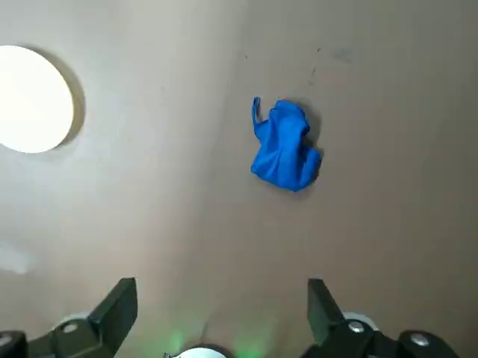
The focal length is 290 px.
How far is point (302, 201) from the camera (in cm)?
56.3
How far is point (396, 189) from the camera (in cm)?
54.9
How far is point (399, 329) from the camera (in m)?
0.63
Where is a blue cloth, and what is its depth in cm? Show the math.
Position in the image: (286, 163)
Edges: (285, 188), (286, 100)
Size in pixels = sqrt((286 - 285)**2 + (188 - 100)**2) = 88 px
Actual size ~ 15.2 cm
Distance from the camera = focal length * actual size / size in pixels = 290 * 15.2 / 88 = 50.1 cm
